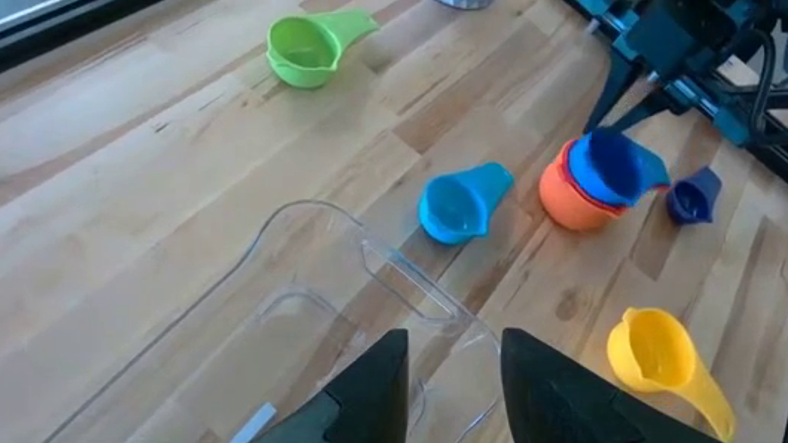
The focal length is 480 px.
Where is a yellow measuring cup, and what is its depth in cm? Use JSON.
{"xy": [656, 361], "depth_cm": 43.6}
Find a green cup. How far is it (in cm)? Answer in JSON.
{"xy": [309, 39], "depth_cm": 46.1}
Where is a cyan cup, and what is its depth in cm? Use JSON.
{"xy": [461, 198], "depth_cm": 43.8}
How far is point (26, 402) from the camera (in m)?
0.294
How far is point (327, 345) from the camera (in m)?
0.367
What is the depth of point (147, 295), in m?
0.341
